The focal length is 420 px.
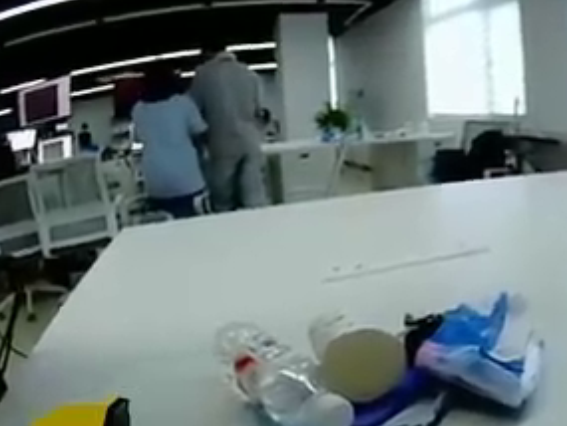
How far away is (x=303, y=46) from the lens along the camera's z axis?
5.84 m

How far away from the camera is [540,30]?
8.616 feet

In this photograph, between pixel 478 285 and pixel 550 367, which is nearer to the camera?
pixel 550 367

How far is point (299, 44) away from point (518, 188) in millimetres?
5298

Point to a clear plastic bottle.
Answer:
(275, 381)

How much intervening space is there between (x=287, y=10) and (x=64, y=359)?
20.430 feet

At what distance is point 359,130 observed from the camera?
3.68 meters

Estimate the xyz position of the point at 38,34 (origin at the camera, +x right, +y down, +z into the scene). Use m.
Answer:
(-3.398, -2.353, 4.637)

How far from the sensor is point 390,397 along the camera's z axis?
330 mm

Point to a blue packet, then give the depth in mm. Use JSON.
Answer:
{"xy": [484, 351], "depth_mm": 296}

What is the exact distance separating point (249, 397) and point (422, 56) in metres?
4.88

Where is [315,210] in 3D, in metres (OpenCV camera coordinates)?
(0.084, -0.008, 1.116)

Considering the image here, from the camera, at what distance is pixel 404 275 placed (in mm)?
615

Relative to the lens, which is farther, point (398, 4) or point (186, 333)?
point (398, 4)

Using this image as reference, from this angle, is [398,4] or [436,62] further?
[398,4]

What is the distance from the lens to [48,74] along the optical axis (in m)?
5.42

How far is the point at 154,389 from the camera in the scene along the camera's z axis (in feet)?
1.31

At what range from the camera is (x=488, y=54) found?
3395 millimetres

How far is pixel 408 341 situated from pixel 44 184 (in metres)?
2.55
